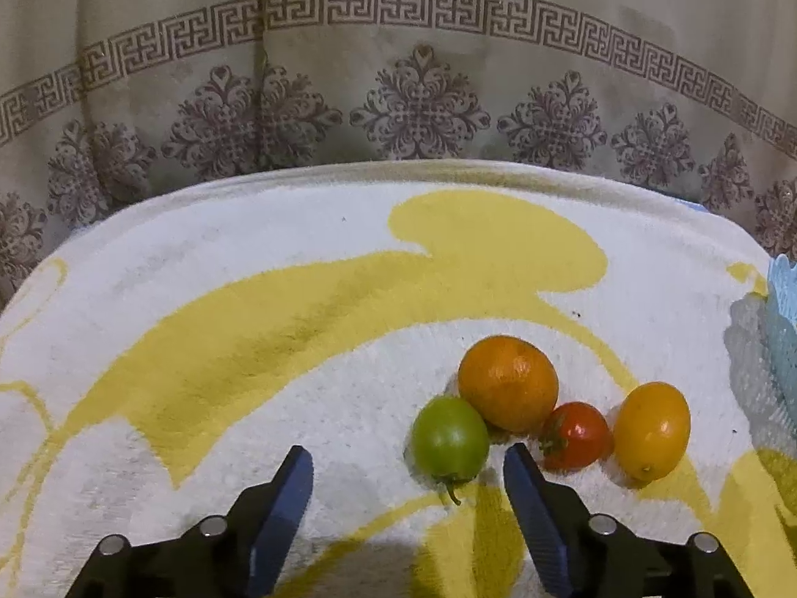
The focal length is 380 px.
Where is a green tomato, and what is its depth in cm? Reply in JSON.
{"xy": [450, 438], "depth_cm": 12.2}
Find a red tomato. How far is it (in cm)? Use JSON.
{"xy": [576, 436], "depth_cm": 12.6}
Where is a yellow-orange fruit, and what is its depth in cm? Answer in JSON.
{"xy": [651, 430], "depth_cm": 12.0}
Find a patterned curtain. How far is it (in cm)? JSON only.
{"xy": [412, 103], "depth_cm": 31.3}
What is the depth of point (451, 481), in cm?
12.7
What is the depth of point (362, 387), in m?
0.155
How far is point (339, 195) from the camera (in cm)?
26.9
